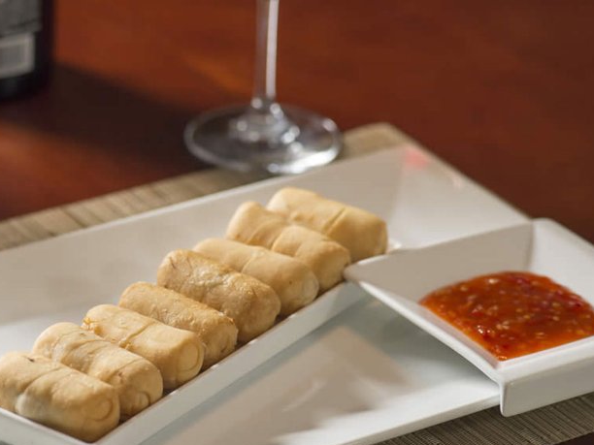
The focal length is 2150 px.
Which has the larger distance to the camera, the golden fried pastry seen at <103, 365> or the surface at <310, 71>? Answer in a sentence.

Of the golden fried pastry seen at <103, 365> and the surface at <310, 71>, the more distant from the viewpoint is the surface at <310, 71>.

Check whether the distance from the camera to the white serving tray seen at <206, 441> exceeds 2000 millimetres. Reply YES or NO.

NO

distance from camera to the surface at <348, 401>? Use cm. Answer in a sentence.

The range from the camera to the surface at <348, 401> is 89.6 centimetres.

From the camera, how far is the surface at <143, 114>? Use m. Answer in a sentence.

The camera sees the surface at <143, 114> at a depth of 1.176 metres.

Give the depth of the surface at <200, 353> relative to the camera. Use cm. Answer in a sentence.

From the viewpoint of this photo, the surface at <200, 353> is 87.0 centimetres away.

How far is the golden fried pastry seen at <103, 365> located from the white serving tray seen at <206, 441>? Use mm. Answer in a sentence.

In the real scene, the golden fried pastry seen at <103, 365> and the white serving tray seen at <206, 441> are separated by 53 millimetres, point to point.

